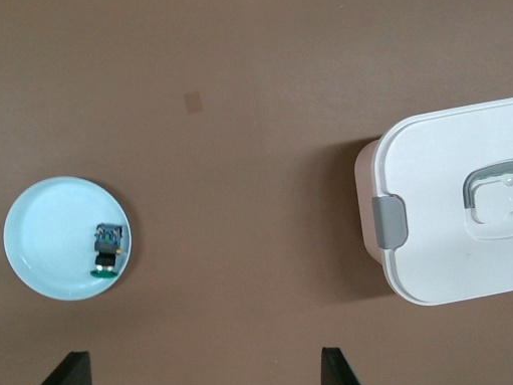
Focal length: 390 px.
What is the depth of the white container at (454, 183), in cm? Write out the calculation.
Real size: about 23.7 cm
Edges: (448, 110), (478, 295)
Apparent size = sqrt((478 - 448)^2 + (295 - 110)^2) = 187 px
Depth = focal length * real size / apparent size = 390 * 23.7 / 187 = 49.4 cm
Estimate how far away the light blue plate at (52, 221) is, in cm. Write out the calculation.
Real size: about 18.7 cm
Edges: (22, 193), (112, 283)
Apparent size = sqrt((112 - 22)^2 + (283 - 193)^2) = 127 px
Depth = focal length * real size / apparent size = 390 * 18.7 / 127 = 57.4 cm
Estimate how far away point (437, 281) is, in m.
0.484
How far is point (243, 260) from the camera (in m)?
0.617
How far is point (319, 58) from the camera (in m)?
0.590
